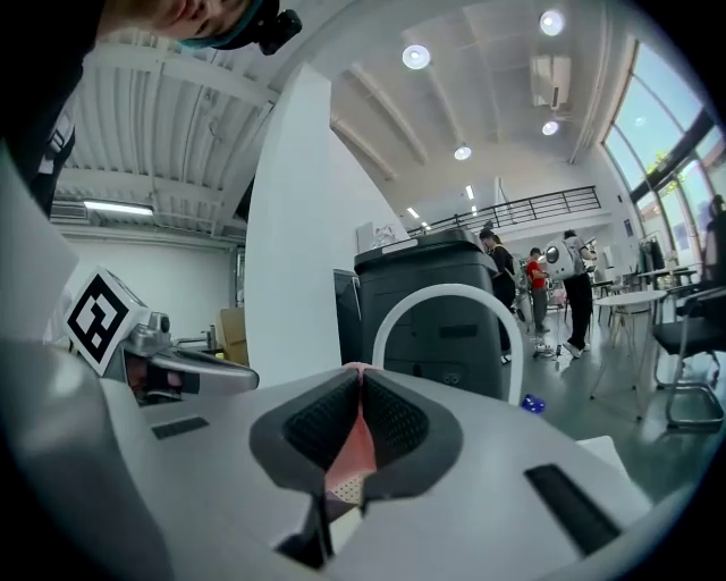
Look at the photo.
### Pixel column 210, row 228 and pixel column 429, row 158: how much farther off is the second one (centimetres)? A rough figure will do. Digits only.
203

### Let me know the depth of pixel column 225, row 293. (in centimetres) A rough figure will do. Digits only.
285

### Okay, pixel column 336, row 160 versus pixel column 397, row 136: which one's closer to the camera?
pixel column 336, row 160

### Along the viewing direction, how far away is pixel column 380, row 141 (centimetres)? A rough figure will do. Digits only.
410

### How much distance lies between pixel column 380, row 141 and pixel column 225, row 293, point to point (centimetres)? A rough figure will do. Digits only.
560

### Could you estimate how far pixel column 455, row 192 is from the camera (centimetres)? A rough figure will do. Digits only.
462

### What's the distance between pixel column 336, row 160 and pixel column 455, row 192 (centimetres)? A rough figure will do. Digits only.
426

